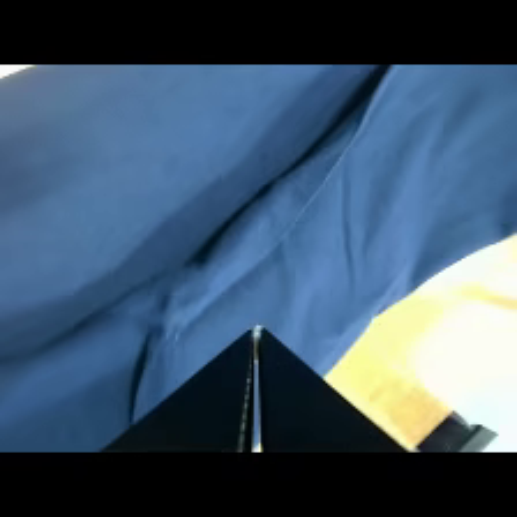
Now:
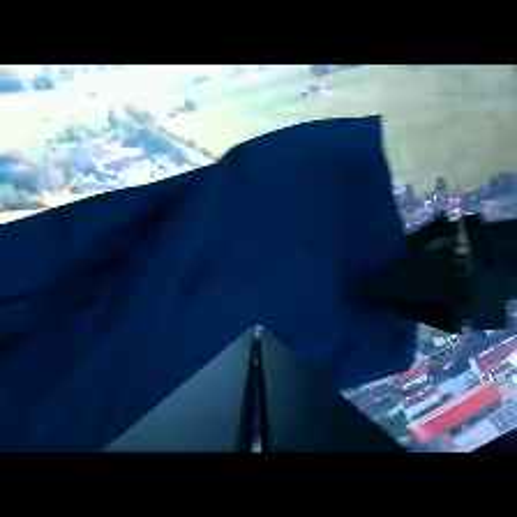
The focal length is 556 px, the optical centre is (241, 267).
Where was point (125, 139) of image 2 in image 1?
out of view
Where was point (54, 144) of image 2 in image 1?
out of view
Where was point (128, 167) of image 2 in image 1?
out of view
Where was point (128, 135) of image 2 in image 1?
out of view
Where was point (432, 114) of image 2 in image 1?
out of view
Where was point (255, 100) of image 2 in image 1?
out of view
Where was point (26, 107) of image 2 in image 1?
out of view
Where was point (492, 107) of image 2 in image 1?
out of view
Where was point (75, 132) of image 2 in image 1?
out of view
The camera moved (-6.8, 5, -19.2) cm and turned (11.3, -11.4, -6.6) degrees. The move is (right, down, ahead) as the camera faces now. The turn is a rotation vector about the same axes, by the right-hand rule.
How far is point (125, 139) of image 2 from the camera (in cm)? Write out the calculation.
In image 1: out of view, so can't triangulate
Depth ≈ 34.4 cm
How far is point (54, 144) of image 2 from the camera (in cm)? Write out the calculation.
In image 1: out of view, so can't triangulate
Depth ≈ 32.9 cm
